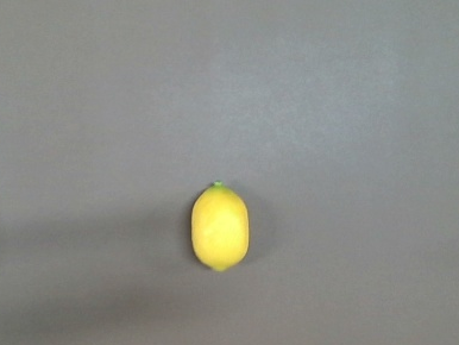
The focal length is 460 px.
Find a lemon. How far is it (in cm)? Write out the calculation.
Pixel: (219, 213)
Opposite edges: (219, 182), (219, 270)
Apparent span = 270 - 182 = 88 px
Physical span ~ 9.0 cm
Distance from the camera = focal length * physical span / apparent span = 460 * 9.0 / 88 = 47.0 cm
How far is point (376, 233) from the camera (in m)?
0.509
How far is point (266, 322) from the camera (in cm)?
53.0
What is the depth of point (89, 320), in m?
0.534
